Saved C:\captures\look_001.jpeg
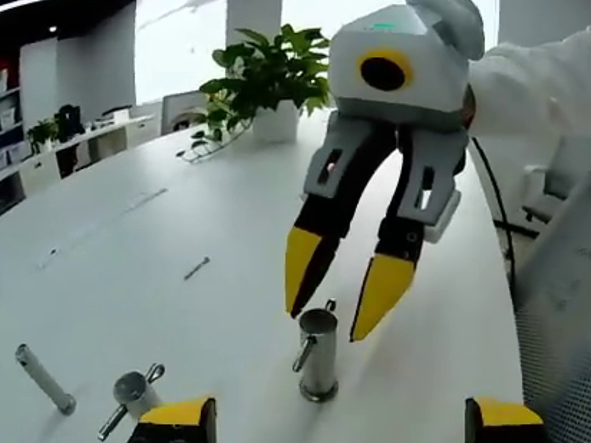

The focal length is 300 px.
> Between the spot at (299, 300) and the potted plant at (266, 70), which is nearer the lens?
the spot at (299, 300)
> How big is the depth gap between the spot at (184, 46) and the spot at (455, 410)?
284.0 cm
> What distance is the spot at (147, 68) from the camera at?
337.2 cm
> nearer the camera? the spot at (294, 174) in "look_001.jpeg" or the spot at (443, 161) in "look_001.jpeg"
the spot at (443, 161) in "look_001.jpeg"
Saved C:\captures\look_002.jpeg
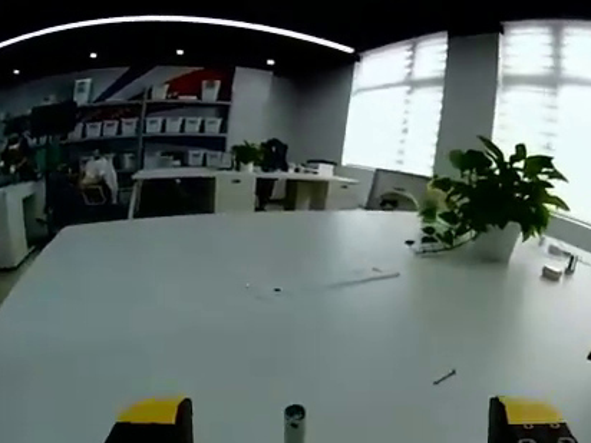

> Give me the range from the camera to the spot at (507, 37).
198.1 cm
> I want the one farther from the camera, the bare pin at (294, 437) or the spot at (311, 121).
the spot at (311, 121)
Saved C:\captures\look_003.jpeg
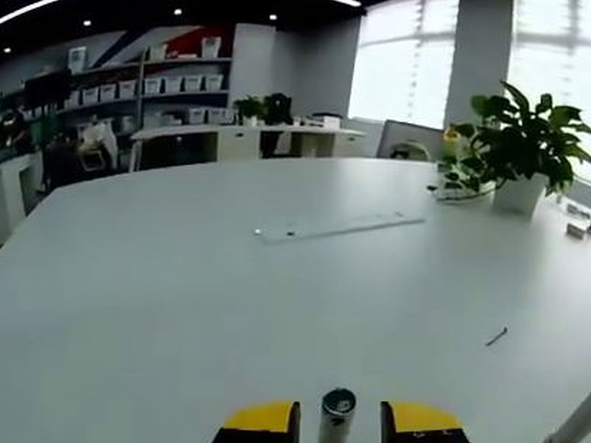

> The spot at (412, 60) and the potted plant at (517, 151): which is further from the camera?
the spot at (412, 60)
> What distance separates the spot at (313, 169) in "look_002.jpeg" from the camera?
397.9 cm
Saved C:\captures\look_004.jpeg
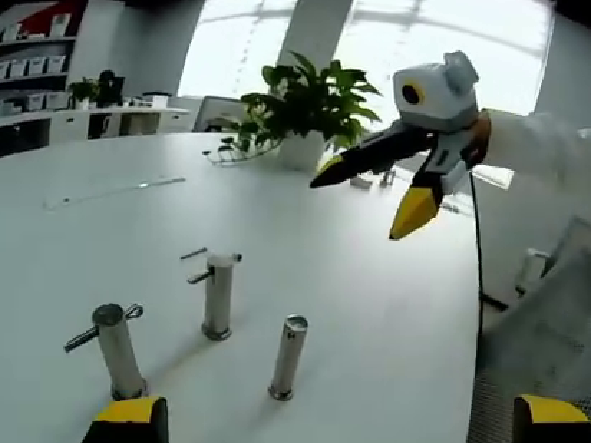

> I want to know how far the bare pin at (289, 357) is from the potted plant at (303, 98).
80.1 cm
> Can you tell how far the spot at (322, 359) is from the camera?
22.2 cm
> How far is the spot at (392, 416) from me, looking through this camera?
17.5 cm
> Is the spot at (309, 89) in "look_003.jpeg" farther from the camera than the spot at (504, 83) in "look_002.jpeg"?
yes
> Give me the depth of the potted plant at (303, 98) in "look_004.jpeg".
83.5 cm
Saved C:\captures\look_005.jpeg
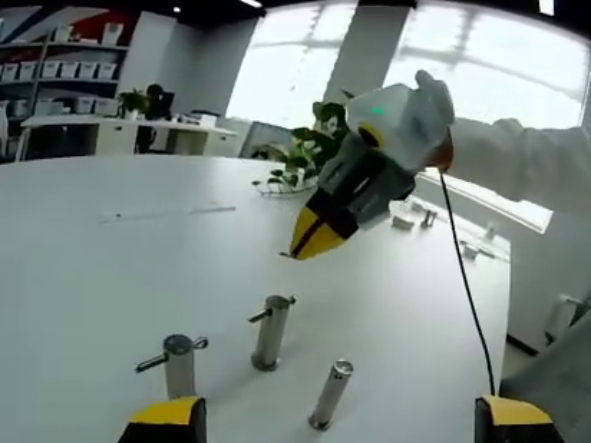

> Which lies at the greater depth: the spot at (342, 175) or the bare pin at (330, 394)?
the spot at (342, 175)
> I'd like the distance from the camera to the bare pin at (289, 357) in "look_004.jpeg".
16.7 cm
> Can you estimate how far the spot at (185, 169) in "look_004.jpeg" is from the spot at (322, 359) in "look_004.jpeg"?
57.3 cm
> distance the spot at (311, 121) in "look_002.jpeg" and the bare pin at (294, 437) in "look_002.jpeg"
551.3 cm
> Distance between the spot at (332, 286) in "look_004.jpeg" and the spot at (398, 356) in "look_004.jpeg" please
11.6 cm
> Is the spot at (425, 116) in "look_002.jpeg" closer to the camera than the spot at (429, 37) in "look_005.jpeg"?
no
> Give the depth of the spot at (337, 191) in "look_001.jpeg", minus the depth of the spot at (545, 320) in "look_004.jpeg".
-3.8 cm
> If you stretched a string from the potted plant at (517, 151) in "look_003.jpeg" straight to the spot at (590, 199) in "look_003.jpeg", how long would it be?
175.7 cm
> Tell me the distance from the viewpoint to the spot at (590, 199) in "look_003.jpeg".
142.9 cm
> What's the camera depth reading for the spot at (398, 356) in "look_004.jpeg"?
23.9 cm
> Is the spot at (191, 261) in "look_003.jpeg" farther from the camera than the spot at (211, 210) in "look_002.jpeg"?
no
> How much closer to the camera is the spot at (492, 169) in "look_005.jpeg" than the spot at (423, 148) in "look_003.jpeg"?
154.0 cm
